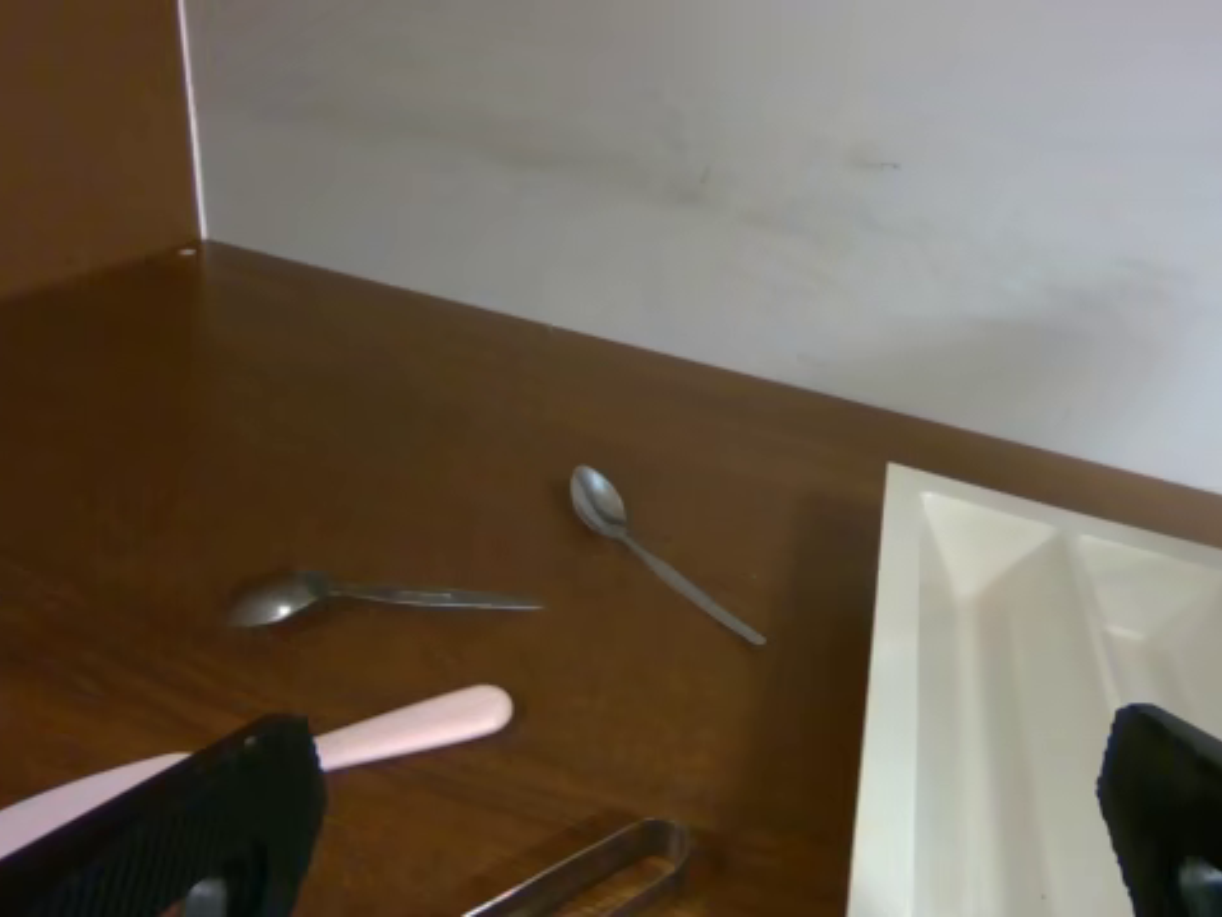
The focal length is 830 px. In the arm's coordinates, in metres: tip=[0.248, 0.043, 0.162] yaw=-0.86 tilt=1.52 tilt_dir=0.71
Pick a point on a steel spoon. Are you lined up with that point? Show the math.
Steel spoon: at (594, 495)
Where the gripper would land if lowered straight down: below the picture
Offset right in the picture ≈ -0.039 m
Offset up in the picture ≈ 0.311 m
Picture right, in the arm's axes = (cos(yaw), sin(yaw)) = (cos(-0.86), sin(-0.86)) = (0.652, -0.758)
Picture up, in the arm's axes = (-sin(yaw), cos(yaw)) = (0.758, 0.652)
Move = offset right × picture right + offset up × picture up = -0.039 × (0.652, -0.758) + 0.311 × (0.758, 0.652) = (0.210, 0.232) m
Target = tip + move = (0.248, 0.043) + (0.210, 0.232) = (0.458, 0.275) m
Distance to move = √(0.210² + 0.232²) = 0.313 m
Lined up (within 0.02 m)? 0.313 ≥ 0.02, so no
